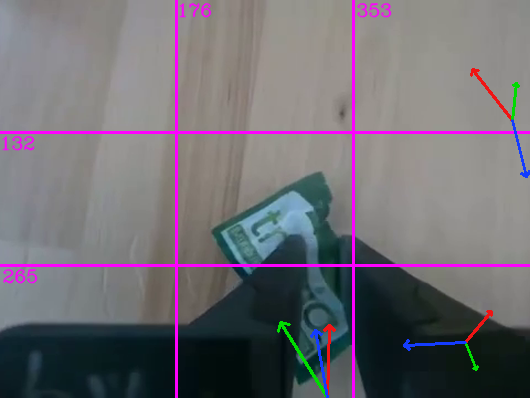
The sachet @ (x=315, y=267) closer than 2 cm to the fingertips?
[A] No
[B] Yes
[B] Yes
